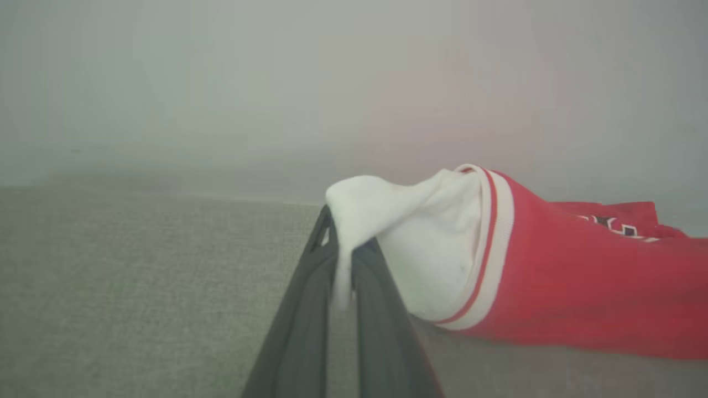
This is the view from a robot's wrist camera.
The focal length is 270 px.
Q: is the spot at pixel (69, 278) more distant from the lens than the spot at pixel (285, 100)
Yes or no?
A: No
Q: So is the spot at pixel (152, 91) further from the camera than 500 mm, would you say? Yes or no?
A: No
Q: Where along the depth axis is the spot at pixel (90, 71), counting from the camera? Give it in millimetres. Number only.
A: 310
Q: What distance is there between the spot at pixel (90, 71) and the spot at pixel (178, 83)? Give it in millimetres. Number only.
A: 107
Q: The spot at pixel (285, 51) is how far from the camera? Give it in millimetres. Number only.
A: 296
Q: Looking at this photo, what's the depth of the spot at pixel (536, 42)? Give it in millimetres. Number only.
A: 285
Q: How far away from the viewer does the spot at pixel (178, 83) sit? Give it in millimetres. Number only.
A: 321
